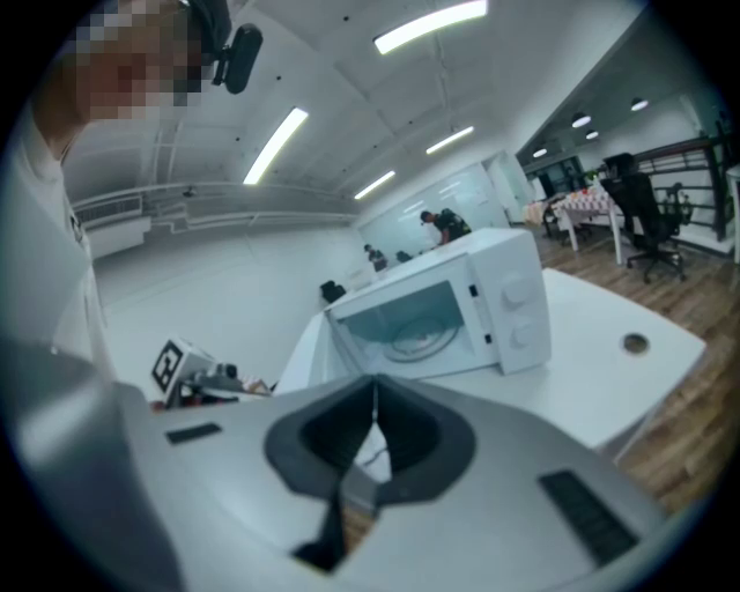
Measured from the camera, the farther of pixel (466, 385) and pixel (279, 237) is pixel (279, 237).
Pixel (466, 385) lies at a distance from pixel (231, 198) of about 4.08 metres.
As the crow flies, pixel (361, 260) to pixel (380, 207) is 1.89 metres.
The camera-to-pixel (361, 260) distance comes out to 5.68 metres.
